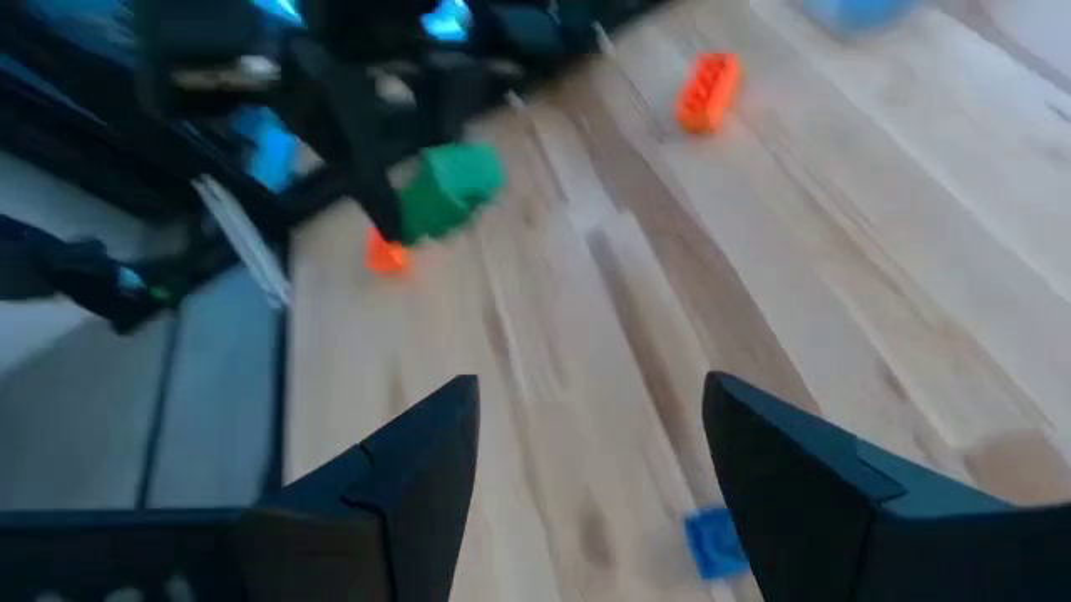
[request] how long is the orange block near (708,92) actually, not in the image
No need to be exact.
[reply] ~72 millimeters.
[request] How wide should I open the fingers to get around the small green studded plastic brick near (459,178)? No need to be exact.
[reply] ~46 millimeters.
[request] Before I do anything, I need to know how wide the orange block near (708,92) is. No need to be exact.
[reply] ~40 millimeters.
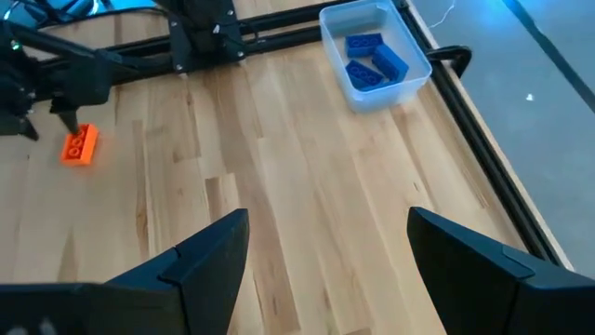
[request] how long is the block near (77,150) actually, not in the image
No need to be exact.
[reply] ~69 millimeters.
[request] How wide should I open the fingers to get around the block near (77,150)? No need to be exact.
[reply] ~43 millimeters.
